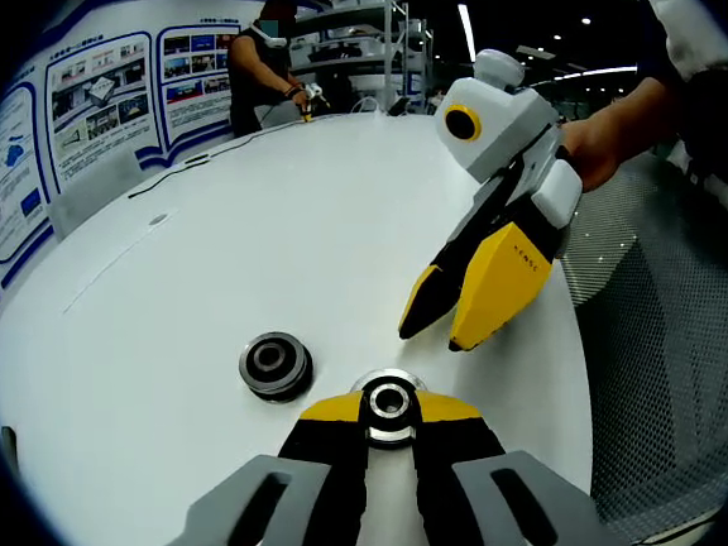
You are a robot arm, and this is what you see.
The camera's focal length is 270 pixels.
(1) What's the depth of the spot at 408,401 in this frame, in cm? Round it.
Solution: 12 centimetres
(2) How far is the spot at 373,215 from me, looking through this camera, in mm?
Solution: 312 millimetres
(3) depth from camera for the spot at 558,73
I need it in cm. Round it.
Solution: 352 centimetres
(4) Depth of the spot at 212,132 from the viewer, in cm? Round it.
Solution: 193 centimetres
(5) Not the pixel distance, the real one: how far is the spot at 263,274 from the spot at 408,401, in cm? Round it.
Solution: 17 centimetres
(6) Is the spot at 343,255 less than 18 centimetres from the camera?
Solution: no
